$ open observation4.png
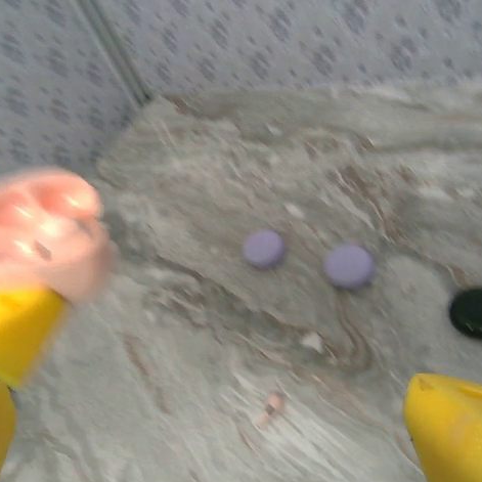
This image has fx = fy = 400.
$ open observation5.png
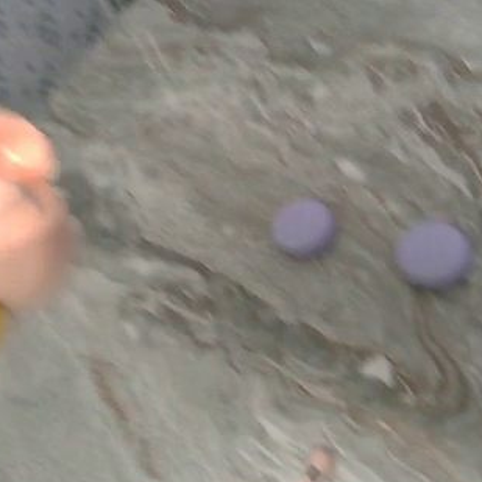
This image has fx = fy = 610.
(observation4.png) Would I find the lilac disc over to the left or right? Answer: right
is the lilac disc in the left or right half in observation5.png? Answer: right
